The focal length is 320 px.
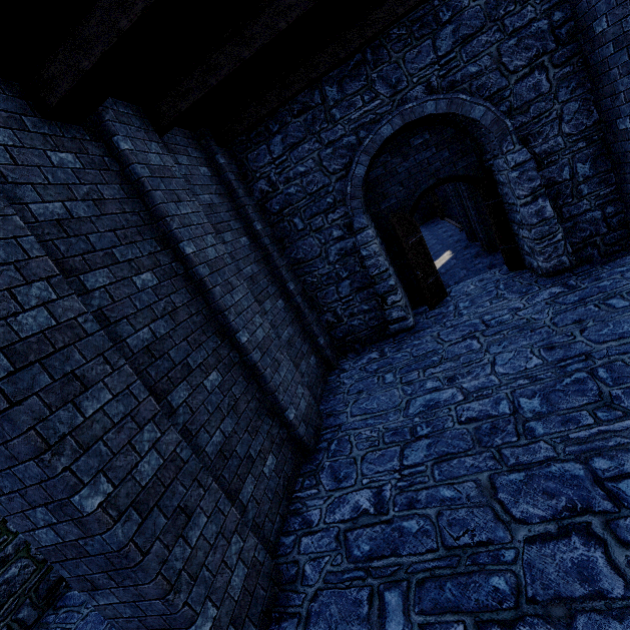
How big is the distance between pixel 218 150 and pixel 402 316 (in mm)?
5376

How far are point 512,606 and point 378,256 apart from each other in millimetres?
5811

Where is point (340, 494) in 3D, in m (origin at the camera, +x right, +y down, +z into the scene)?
(0.34, 2.44, 4.36)

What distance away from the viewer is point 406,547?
3.32 metres

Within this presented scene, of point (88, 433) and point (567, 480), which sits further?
point (567, 480)

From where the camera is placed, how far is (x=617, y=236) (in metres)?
6.29

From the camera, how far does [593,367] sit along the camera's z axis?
4205 millimetres

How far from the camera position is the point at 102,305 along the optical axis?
322 cm

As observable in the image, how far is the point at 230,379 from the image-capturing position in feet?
14.9

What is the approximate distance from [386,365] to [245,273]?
349cm

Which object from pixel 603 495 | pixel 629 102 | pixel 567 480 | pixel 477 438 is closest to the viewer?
pixel 603 495

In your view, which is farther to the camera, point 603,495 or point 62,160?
point 62,160

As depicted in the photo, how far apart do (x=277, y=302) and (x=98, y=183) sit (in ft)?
12.4

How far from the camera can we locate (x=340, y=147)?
21.9ft

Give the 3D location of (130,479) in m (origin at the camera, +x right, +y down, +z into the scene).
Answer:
(-1.51, 1.35, 2.63)

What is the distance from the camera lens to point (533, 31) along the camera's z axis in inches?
215

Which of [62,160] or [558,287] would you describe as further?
[558,287]

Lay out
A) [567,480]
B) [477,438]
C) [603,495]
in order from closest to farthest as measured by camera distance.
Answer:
[603,495] < [567,480] < [477,438]

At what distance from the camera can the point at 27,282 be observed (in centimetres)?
251

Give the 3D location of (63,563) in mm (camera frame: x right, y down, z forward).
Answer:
(-2091, 2066, 2660)

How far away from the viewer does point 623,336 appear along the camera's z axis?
443cm

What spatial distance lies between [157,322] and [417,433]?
383cm

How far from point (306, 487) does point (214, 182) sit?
578 cm
